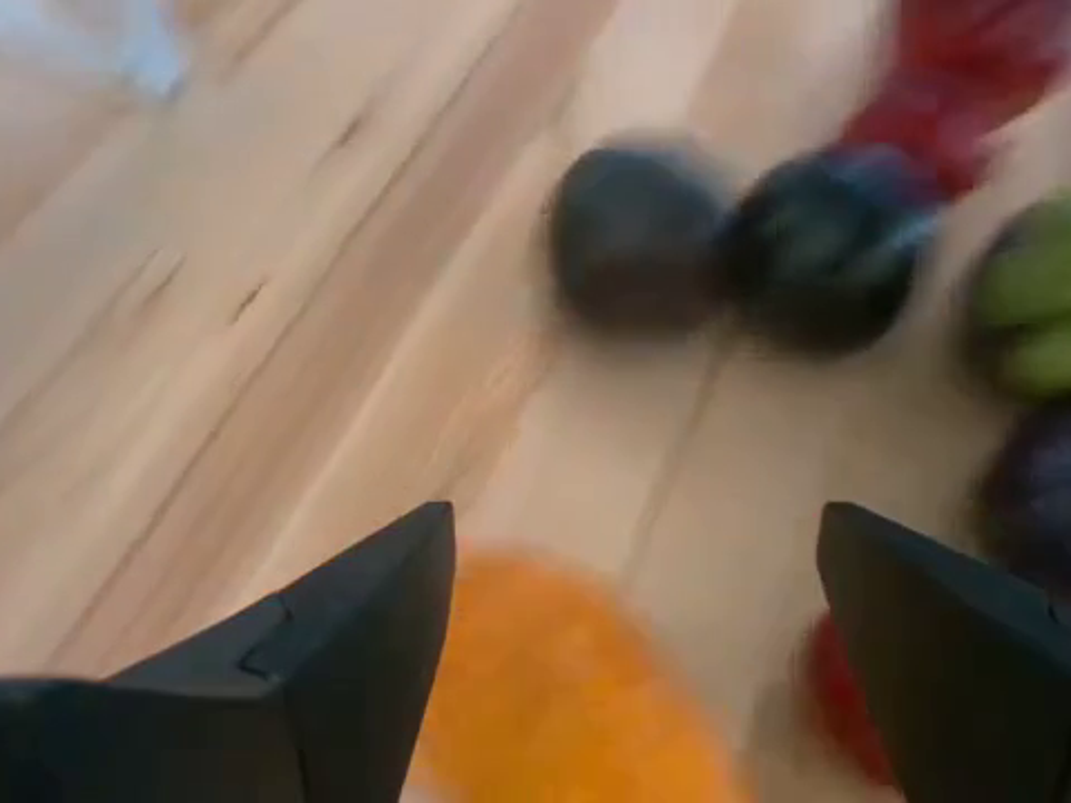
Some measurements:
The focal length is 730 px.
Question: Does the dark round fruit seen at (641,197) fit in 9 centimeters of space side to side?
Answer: yes

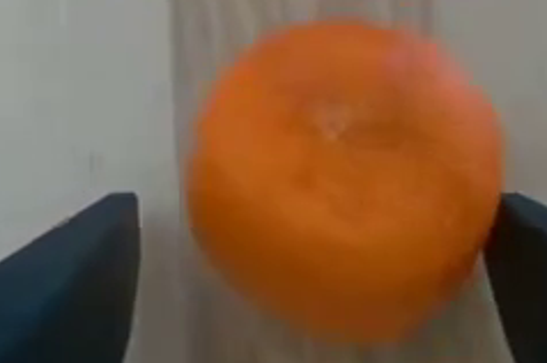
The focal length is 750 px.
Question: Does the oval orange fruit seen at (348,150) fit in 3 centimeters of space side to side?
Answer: no

